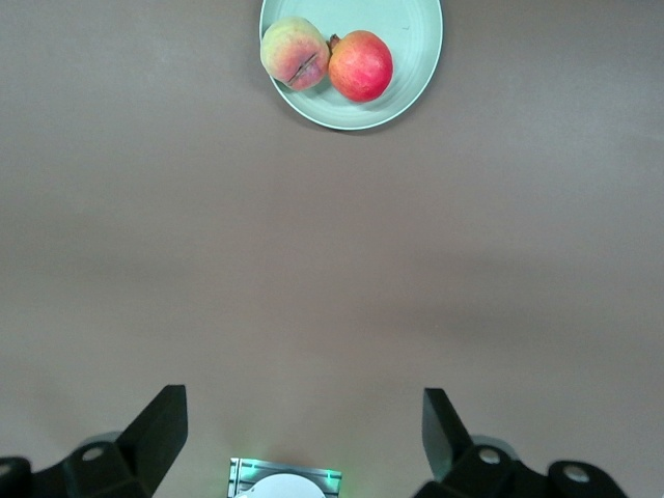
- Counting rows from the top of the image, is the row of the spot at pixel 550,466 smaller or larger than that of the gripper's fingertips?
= larger
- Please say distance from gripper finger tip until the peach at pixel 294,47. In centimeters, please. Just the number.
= 42.2
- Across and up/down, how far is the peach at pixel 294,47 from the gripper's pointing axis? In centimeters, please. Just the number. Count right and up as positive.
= -3.3, 25.9
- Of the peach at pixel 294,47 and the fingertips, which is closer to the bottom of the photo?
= the fingertips
